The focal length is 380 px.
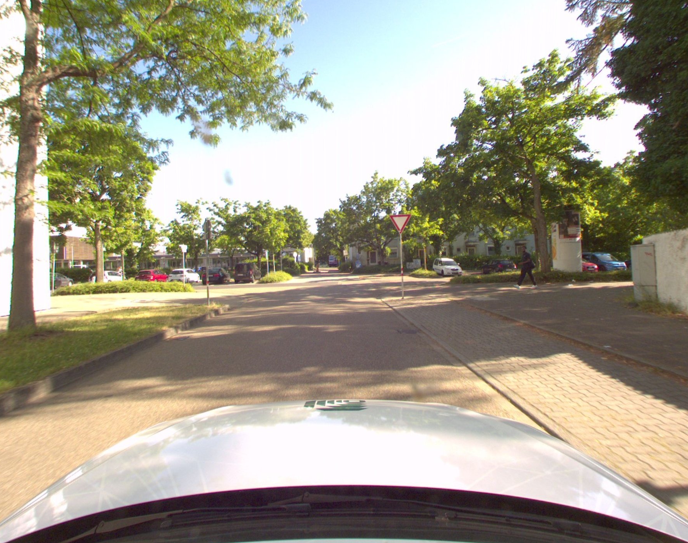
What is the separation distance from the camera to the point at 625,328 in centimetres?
681

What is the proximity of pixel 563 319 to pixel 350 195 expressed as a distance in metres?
34.5

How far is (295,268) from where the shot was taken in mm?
45634

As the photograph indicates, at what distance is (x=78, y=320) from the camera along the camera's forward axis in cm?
1046

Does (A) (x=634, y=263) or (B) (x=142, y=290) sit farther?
(B) (x=142, y=290)

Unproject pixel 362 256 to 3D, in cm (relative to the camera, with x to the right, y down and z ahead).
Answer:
(228, -216, 5213)

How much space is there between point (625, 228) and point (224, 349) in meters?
49.9

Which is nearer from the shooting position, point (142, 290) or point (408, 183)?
point (142, 290)

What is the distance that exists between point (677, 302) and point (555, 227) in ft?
46.9

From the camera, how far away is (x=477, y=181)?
21.0 m

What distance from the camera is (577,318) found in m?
7.95

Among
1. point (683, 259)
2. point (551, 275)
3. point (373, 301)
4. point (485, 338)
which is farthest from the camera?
point (551, 275)

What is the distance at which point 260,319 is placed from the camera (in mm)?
10424

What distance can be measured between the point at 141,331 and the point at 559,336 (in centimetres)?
813

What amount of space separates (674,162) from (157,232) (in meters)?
48.7

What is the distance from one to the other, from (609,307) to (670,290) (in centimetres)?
115

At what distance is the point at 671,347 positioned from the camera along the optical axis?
5476 millimetres

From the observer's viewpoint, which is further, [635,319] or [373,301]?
[373,301]

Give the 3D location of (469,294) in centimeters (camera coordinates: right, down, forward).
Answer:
(444, 81, 1372)

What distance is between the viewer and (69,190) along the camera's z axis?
7.60m

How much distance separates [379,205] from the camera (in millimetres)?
42177

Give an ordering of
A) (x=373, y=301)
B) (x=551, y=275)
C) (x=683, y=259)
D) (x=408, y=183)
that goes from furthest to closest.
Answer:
1. (x=408, y=183)
2. (x=551, y=275)
3. (x=373, y=301)
4. (x=683, y=259)

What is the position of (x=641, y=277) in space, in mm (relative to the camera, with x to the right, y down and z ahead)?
(7014, 117, 9231)
